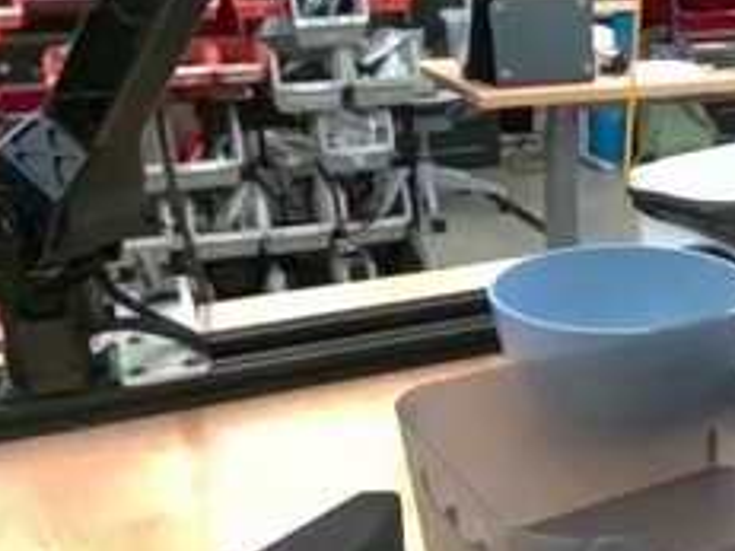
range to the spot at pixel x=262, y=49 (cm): 221.9
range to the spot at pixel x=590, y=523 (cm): 46.1
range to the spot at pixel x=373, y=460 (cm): 54.7
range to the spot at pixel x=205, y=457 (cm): 57.1
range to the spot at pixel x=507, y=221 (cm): 373.2
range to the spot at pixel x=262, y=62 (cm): 221.6
